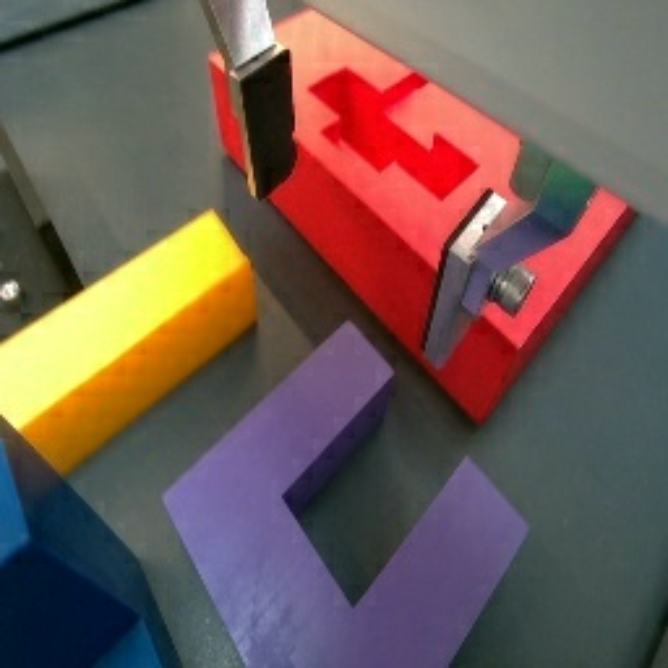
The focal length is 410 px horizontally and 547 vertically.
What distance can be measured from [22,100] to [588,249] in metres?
0.41

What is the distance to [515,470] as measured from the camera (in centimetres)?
19.4

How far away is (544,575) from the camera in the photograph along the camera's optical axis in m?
0.17

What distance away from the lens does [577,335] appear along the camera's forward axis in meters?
0.23

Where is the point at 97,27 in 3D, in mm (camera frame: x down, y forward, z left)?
(-221, 388, 220)

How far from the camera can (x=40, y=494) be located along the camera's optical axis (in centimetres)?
9.5

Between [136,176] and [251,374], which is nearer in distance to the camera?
[251,374]

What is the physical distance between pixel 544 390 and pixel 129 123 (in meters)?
0.32

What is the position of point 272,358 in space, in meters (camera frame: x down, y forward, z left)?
(0.010, 0.220, 0.029)

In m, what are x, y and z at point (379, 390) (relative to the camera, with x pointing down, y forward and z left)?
(0.019, 0.180, -0.023)

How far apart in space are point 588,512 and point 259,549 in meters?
0.15

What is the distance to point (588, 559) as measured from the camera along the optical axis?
0.18m

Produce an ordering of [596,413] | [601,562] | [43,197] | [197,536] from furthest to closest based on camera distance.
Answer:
[43,197]
[596,413]
[601,562]
[197,536]

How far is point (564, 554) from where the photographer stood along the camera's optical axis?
177mm

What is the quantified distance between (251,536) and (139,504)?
66 millimetres

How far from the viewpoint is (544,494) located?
189 millimetres

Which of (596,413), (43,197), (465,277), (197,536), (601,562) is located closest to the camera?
(465,277)

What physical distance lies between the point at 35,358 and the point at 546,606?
0.23 metres

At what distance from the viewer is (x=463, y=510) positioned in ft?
0.51

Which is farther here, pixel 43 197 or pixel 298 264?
pixel 43 197

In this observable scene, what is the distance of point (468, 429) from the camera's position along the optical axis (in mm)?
204

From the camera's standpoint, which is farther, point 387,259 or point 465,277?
point 387,259

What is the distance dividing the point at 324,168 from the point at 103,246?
0.15 meters
